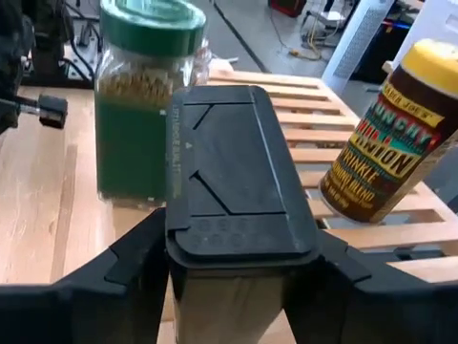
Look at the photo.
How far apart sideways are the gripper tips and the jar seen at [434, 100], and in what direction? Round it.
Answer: right: 0.11 m
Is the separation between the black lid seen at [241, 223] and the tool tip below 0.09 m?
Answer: yes
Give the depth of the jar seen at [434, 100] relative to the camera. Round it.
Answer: 0.15 m
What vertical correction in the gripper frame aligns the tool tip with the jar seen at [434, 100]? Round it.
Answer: up: 0.03 m
